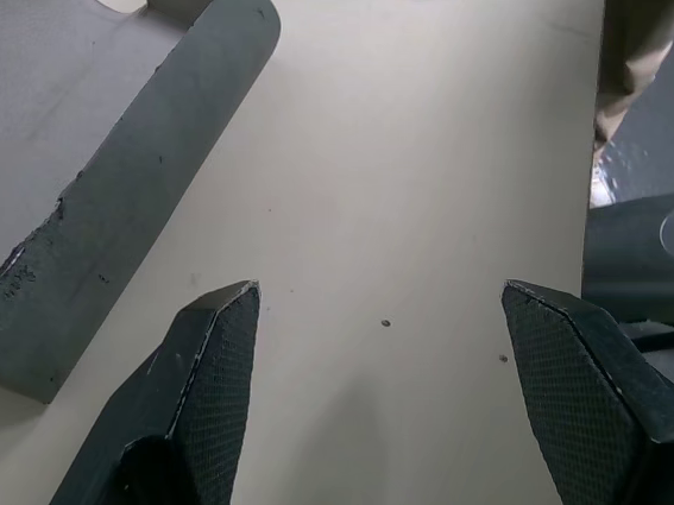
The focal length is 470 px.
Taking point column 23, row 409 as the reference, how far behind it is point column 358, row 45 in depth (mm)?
75 mm.
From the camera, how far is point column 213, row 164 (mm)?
166 mm.
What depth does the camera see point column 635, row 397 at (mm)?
61 mm.
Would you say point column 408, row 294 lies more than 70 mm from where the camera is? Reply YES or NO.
YES.
